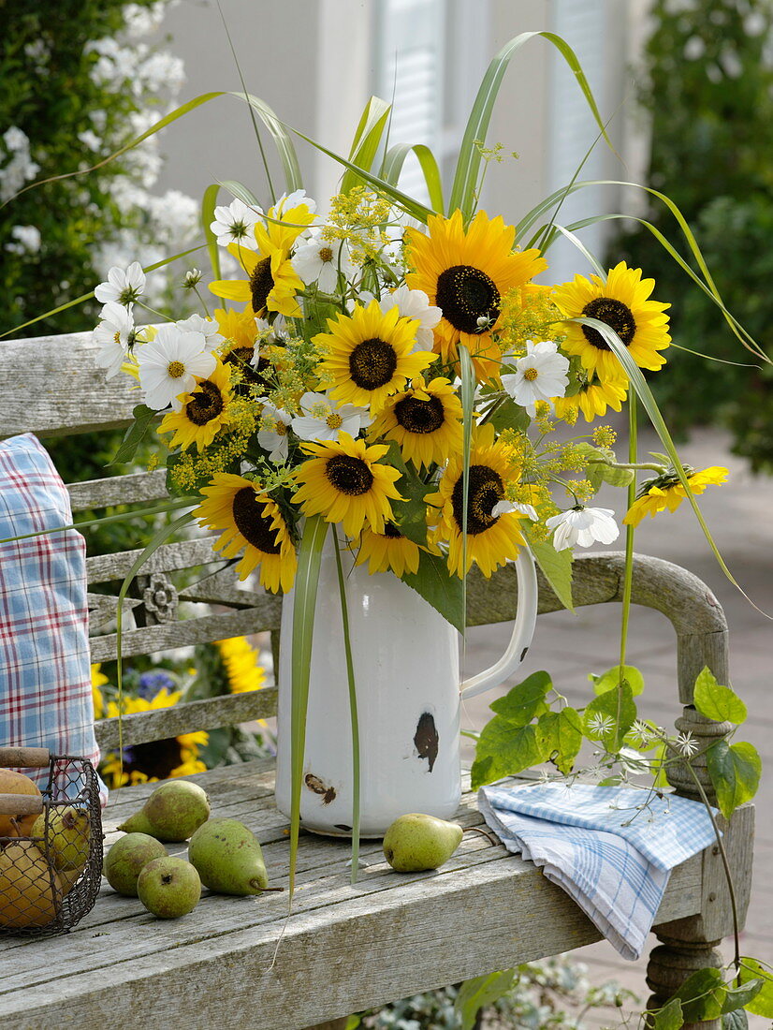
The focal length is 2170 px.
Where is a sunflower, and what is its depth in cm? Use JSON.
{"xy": [470, 281], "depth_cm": 184.4}
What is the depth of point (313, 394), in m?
1.820
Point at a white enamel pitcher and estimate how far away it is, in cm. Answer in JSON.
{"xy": [385, 698], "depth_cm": 194.6}
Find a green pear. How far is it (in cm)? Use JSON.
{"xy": [228, 858], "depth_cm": 182.6}
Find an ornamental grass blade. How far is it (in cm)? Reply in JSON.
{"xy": [304, 663], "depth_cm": 175.8}
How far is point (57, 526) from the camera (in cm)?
210.0
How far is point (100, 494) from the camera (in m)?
2.277
